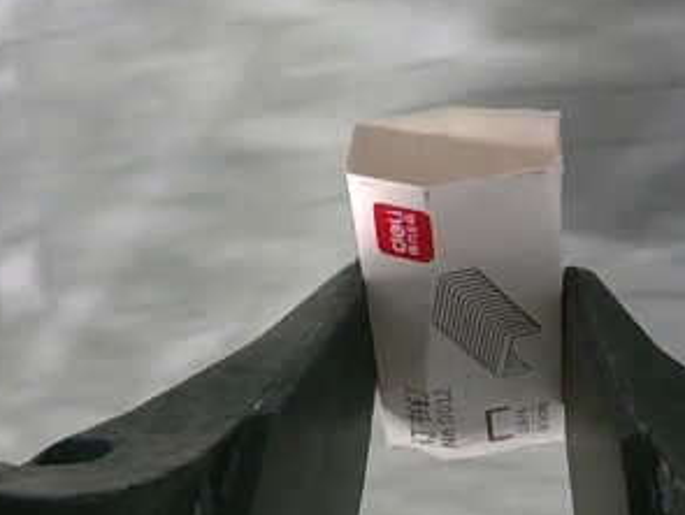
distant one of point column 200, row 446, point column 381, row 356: point column 381, row 356
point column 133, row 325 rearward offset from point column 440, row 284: 105 millimetres
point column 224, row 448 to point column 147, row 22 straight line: 124 millimetres
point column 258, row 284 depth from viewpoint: 215 millimetres
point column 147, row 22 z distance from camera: 182 millimetres
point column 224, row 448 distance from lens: 78 millimetres
